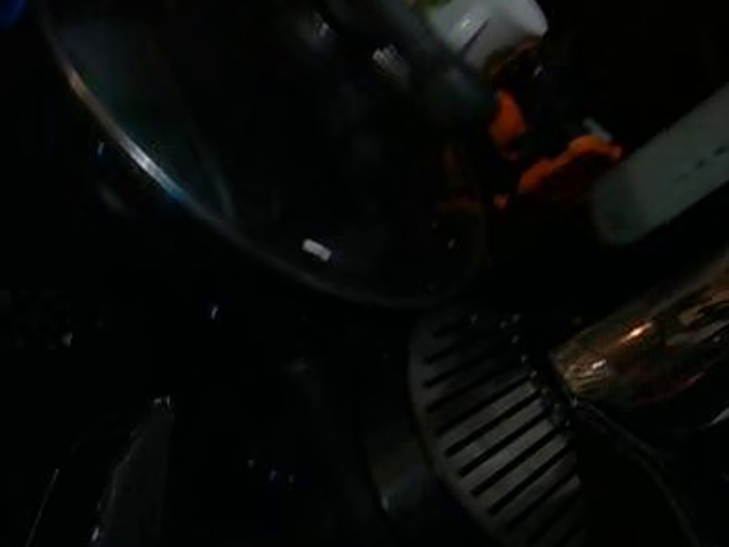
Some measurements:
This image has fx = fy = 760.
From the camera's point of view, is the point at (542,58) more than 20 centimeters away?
yes

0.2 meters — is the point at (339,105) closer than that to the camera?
no

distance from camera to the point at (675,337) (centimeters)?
32 centimeters from the camera.

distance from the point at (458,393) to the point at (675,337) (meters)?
My estimate is 0.09 meters.

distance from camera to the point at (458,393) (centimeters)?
Depth: 32 centimeters.

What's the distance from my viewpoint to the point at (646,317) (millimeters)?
That's 332 millimeters.

